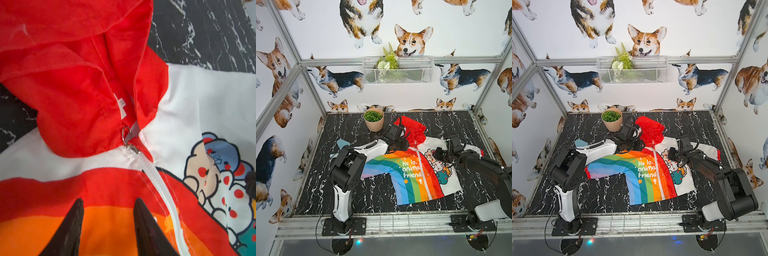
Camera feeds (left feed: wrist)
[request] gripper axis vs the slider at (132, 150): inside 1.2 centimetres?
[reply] nope
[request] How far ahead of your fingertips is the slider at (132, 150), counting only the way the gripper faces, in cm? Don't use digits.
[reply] seven centimetres
